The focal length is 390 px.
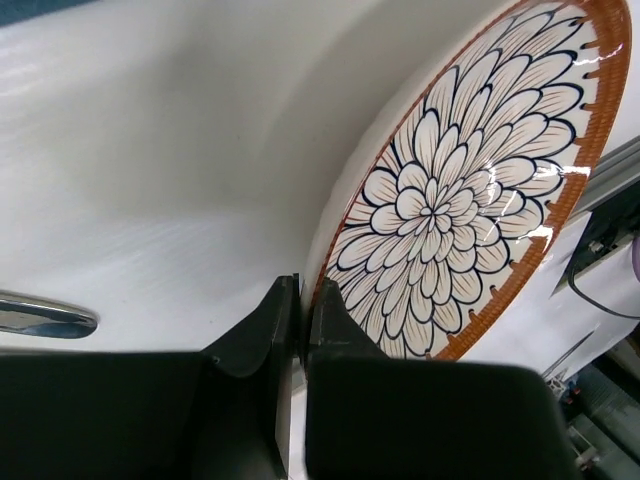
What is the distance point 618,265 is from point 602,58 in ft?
1.296

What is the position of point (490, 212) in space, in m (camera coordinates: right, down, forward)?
(0.092, -0.017, 0.212)

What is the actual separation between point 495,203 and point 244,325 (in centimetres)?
16.5

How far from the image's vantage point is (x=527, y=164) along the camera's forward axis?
0.201m

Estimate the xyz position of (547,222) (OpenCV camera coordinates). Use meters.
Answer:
(0.128, -0.012, 0.219)

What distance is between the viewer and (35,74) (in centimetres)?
10.2

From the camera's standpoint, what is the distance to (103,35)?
104 mm

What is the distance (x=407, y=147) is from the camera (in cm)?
15.8

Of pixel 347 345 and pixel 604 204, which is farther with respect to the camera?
pixel 604 204

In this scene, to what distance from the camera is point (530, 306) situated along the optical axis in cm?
39.6

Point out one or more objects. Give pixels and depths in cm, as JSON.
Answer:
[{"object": "plate", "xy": [450, 200], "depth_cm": 19.5}]

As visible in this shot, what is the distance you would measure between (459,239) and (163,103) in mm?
160

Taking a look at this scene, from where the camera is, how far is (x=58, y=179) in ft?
0.393

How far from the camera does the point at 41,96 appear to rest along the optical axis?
0.346ft

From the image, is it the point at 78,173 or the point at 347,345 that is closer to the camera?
the point at 347,345

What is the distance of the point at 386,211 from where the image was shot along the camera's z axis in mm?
173

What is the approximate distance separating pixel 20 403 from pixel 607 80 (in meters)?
0.234

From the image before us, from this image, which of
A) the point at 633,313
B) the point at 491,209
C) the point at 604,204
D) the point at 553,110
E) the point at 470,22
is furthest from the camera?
the point at 633,313
